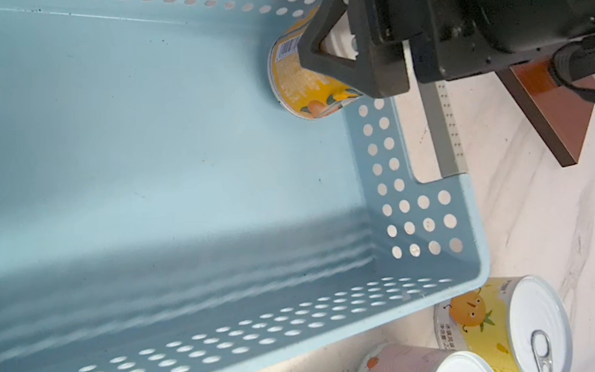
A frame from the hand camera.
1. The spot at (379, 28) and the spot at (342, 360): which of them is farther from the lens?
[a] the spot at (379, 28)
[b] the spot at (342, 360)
b
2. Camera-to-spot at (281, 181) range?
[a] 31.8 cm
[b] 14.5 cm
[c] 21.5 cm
a
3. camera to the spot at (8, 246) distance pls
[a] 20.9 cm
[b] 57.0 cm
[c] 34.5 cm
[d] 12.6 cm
a
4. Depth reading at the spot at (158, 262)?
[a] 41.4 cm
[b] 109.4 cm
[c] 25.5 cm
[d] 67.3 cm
c
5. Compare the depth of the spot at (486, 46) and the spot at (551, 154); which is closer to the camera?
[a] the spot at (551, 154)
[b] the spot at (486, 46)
b
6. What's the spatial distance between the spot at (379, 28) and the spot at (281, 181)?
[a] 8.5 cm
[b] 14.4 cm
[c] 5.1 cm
b
